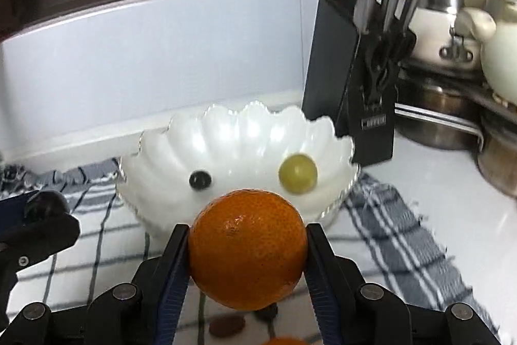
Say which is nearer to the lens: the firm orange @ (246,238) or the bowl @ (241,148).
firm orange

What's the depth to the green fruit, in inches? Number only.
14.4

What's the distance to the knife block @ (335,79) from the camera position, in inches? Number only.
15.8

